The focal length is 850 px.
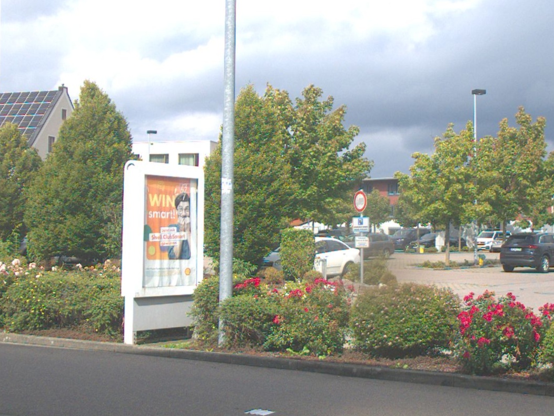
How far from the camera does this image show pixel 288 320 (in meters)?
11.8

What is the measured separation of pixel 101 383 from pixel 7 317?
5750 millimetres

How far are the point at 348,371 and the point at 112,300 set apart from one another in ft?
16.9

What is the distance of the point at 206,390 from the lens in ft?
29.2

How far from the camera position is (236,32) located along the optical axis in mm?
12236

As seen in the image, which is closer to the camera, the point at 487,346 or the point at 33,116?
the point at 487,346

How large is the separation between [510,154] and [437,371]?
34.4m

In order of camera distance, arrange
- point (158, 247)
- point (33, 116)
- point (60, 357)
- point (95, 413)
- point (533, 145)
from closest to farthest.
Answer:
point (95, 413), point (60, 357), point (158, 247), point (533, 145), point (33, 116)

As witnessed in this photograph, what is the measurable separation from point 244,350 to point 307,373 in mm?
1638

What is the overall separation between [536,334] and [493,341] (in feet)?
1.99

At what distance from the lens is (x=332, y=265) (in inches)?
1173

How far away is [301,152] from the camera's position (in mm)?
30669

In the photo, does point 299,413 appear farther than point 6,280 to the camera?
No

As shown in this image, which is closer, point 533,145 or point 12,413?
point 12,413

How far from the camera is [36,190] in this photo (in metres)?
33.5

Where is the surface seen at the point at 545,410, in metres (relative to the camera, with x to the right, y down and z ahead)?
(2.48, 1.78, 7.79)

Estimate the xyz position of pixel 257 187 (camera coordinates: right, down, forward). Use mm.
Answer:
(-613, -615, 26547)

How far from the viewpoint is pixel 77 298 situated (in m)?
13.7

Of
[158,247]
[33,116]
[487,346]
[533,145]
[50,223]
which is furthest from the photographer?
[33,116]

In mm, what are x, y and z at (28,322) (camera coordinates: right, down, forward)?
(-3922, 1723, 13432)

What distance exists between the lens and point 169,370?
1026 centimetres

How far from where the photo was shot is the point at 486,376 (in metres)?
9.20

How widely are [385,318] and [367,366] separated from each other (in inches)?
27.0
